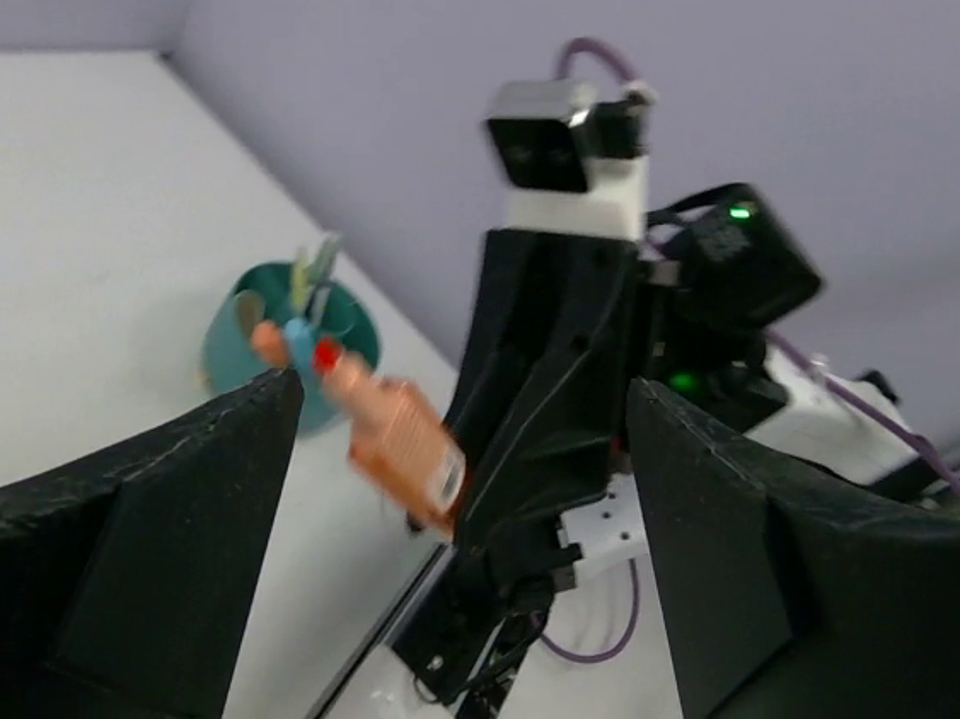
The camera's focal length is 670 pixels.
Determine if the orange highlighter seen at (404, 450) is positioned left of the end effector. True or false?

true

